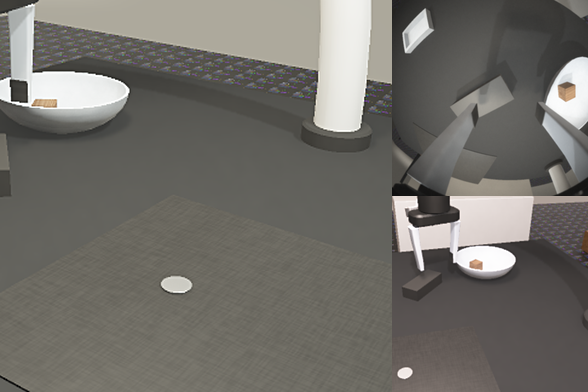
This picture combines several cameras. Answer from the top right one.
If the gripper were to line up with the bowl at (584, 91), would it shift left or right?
right

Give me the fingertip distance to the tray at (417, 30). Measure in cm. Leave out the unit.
26.7

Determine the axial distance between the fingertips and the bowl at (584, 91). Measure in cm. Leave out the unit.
4.8

